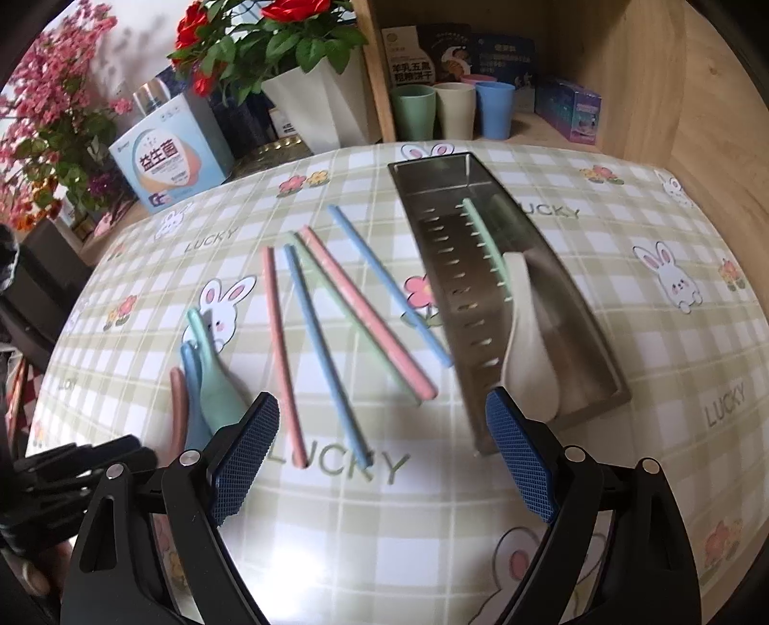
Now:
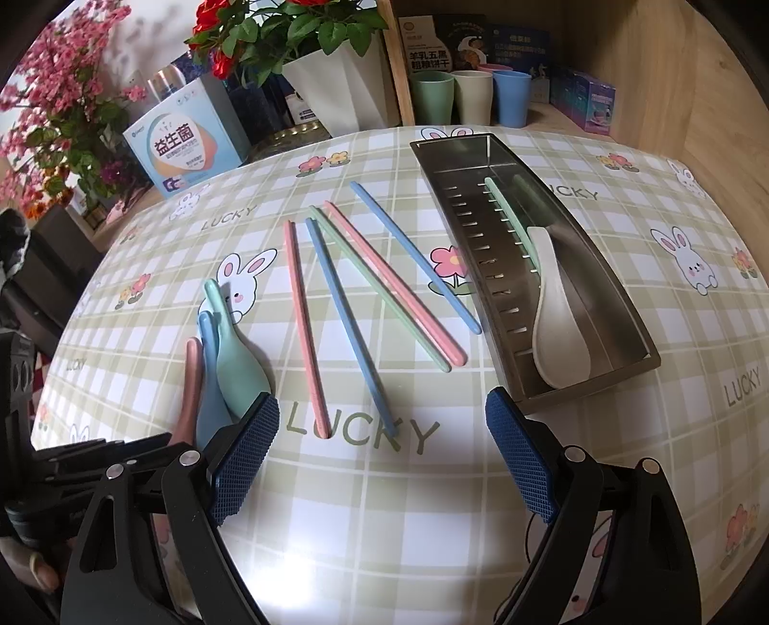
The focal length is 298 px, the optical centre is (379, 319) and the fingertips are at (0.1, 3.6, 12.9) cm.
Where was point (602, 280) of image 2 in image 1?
[574, 308]
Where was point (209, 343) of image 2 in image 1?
[192, 374]
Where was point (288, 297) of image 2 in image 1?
[266, 327]
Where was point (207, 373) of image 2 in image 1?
[191, 403]
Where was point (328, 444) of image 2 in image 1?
[305, 474]
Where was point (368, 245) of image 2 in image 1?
[344, 274]
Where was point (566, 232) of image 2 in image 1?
[542, 257]
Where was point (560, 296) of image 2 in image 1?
[532, 326]
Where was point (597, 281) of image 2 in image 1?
[570, 309]
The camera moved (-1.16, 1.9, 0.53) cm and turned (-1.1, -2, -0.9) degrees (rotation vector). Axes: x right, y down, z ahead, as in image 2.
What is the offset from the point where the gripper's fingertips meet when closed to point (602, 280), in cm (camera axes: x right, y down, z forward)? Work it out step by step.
Same point in image 1: (574, 308)
Lens distortion: too large to triangulate
Depth ≈ 14.8 cm
Right of the camera ≈ 14.1 cm
Down from the camera ≈ -2.5 cm
From the fingertips = (right, down, depth) − fingertips = (14.1, -2.5, 14.8) − (0.1, 3.6, 12.9) = (14.0, -6.1, 1.9) cm
Between the fingers? no
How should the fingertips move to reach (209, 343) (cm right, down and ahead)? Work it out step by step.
Same point in image 1: (192, 374)
Lens distortion: too large to triangulate
Depth ≈ 21.4 cm
Right of the camera ≈ -13.9 cm
Down from the camera ≈ 2.0 cm
From the fingertips = (right, down, depth) − fingertips = (-13.9, 2.0, 21.4) − (0.1, 3.6, 12.9) = (-14.0, -1.6, 8.5) cm
Between the fingers? no
